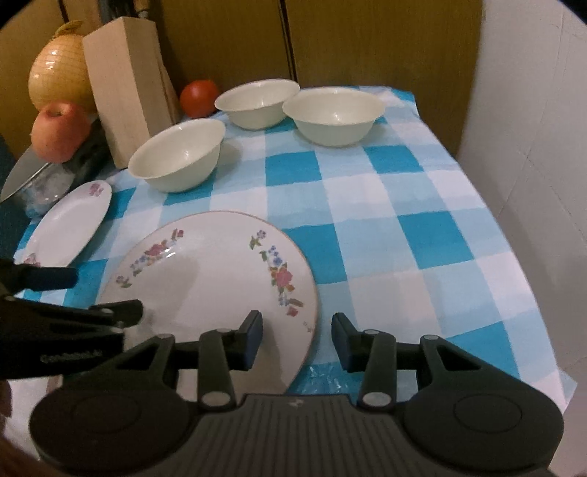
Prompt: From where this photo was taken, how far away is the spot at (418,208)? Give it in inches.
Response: 8.9

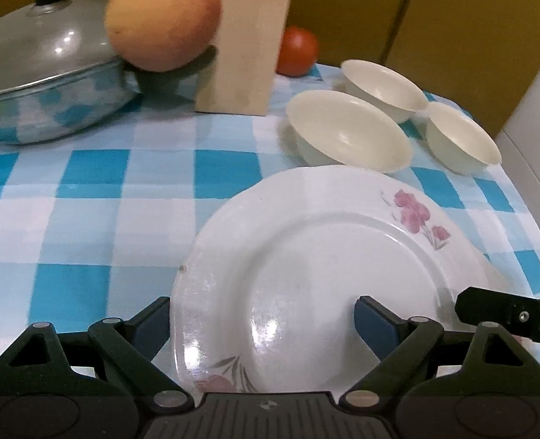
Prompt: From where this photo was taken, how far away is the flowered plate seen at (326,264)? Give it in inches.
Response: 6.3

